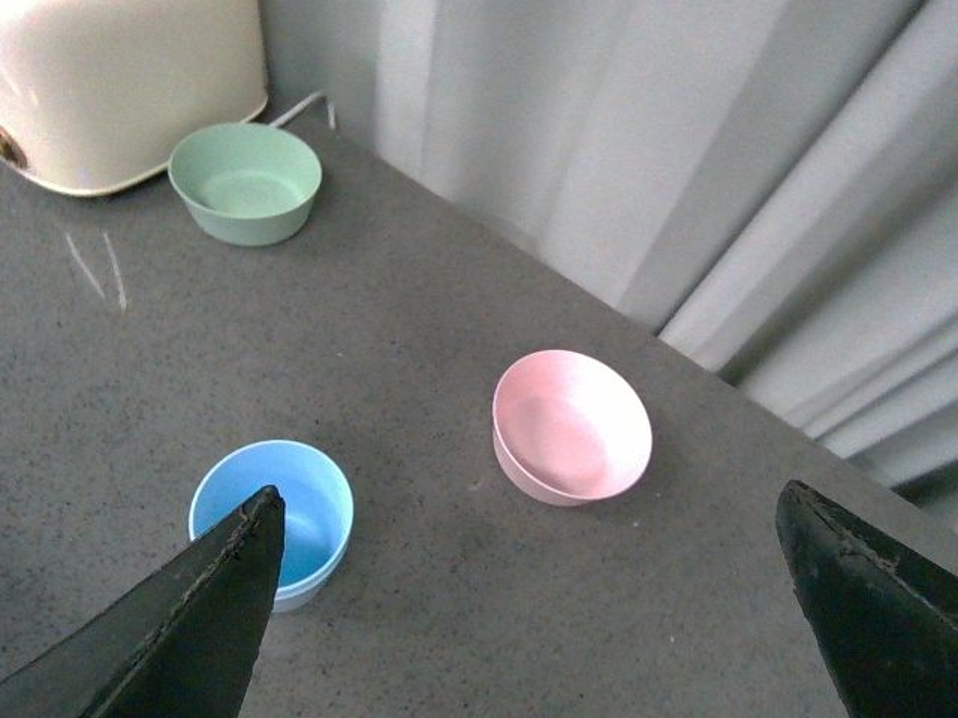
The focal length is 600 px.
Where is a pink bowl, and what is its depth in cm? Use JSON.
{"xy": [571, 422], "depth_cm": 48.2}
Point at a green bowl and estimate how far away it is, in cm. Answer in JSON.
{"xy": [247, 180], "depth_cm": 55.3}
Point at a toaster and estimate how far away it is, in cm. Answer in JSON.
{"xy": [108, 81], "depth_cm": 44.6}
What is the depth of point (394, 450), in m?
0.435
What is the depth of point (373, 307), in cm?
51.2
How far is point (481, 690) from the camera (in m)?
0.355
